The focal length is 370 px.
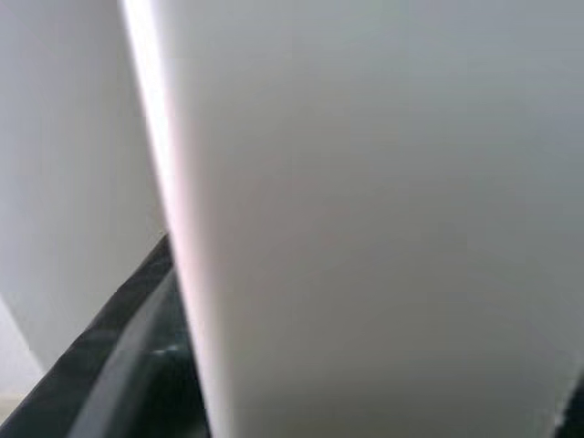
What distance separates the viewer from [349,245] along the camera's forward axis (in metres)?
0.052

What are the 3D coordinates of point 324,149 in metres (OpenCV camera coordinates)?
(0.004, -0.009, 0.048)

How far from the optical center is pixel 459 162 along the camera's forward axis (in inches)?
1.82

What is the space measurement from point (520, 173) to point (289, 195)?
0.095 ft

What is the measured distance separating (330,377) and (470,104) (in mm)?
46

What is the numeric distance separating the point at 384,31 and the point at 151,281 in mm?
57

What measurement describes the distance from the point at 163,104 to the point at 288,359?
4.3 centimetres

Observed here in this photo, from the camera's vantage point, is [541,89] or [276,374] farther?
[276,374]

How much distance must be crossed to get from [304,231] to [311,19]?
26 millimetres

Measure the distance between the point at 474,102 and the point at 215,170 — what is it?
0.033m

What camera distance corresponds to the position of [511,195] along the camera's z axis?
4.7 centimetres

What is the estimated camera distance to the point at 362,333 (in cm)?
5.7

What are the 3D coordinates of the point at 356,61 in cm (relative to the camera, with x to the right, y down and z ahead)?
(0.7, -1.9, 4.4)

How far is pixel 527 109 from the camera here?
43 millimetres

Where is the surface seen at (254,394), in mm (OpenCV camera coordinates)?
(-7, 31, 65)

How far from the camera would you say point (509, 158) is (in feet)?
0.148

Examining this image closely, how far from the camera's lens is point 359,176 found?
0.048 meters

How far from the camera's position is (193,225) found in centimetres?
5.3

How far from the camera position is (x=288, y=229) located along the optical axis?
52 millimetres
